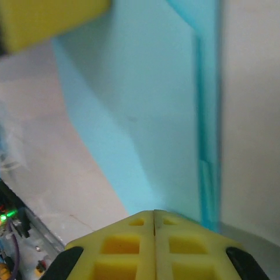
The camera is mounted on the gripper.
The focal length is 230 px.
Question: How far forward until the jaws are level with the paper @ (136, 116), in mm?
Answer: Still 22 mm.

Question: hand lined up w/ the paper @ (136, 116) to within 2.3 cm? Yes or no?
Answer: No.

